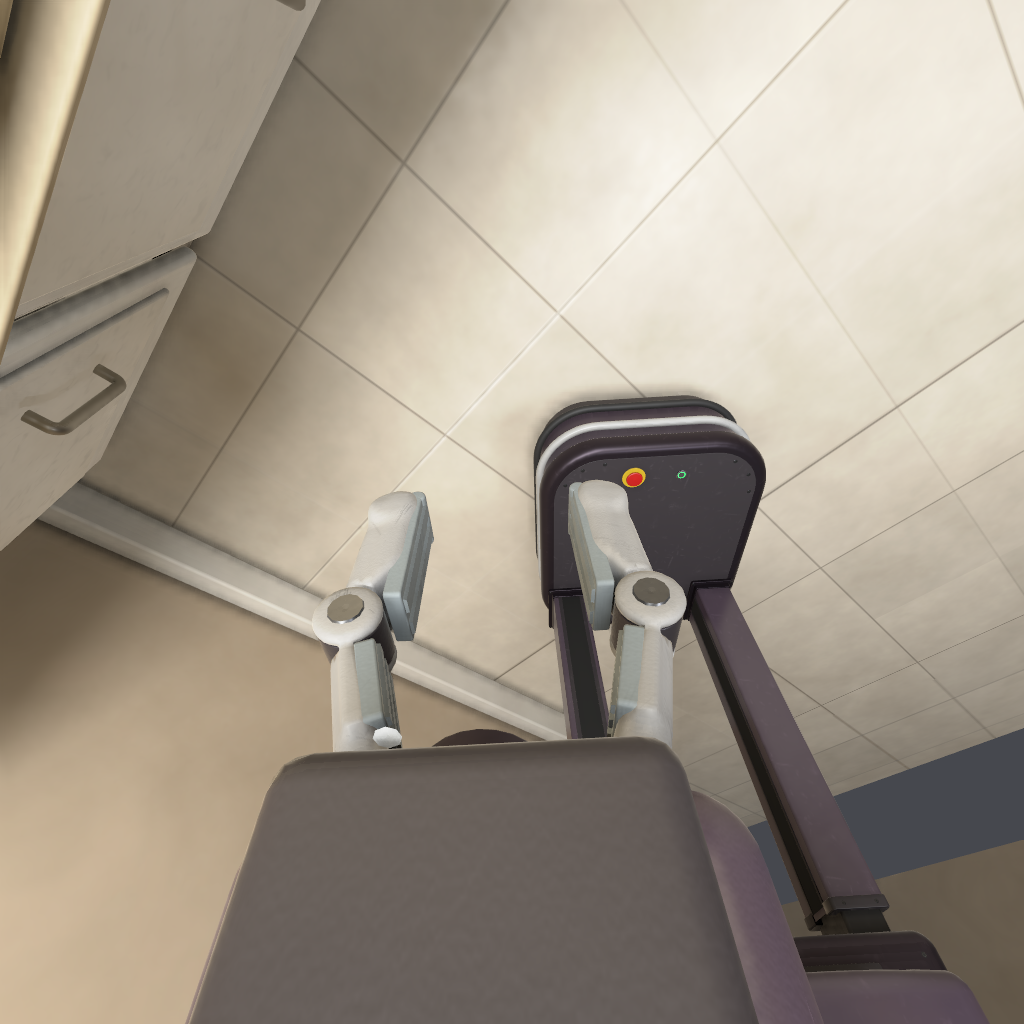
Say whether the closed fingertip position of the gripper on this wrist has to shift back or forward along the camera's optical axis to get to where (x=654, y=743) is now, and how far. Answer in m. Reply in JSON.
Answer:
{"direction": "back", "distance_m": 0.082}

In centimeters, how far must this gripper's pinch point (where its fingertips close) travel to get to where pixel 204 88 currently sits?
73.1

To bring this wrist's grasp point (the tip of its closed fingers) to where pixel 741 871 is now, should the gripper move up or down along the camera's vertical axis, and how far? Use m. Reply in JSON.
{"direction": "down", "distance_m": 0.029}

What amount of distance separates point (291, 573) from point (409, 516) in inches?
62.58

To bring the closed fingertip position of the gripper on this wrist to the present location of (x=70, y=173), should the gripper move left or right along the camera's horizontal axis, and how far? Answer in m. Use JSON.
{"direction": "left", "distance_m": 0.388}

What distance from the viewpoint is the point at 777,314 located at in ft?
3.634

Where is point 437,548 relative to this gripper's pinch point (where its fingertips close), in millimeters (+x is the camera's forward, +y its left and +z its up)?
(1387, 220, -103)

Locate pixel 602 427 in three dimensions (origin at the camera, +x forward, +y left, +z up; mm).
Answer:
(1059, -190, 177)

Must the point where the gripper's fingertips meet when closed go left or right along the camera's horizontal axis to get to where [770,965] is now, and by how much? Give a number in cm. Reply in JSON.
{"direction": "right", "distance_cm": 2.5}

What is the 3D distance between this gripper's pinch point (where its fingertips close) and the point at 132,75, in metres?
0.601

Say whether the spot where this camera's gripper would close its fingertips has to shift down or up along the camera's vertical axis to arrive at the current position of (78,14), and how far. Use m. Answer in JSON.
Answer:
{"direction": "up", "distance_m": 0.191}

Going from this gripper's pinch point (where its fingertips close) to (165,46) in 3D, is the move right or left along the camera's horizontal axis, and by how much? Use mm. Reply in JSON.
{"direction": "left", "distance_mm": 311}

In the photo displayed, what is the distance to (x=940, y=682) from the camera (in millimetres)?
2064

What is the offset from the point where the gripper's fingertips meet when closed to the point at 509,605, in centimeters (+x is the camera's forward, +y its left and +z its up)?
(155.8, 0.5, -30.5)

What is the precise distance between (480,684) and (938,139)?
1.857 m

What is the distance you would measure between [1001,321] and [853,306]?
0.357 m

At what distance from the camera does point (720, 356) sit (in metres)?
1.163

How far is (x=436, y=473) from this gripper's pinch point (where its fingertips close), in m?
1.239

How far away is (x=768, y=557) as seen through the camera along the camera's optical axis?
1.578 meters

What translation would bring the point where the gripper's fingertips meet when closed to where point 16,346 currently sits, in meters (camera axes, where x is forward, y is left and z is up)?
(0.449, 0.556, 0.192)
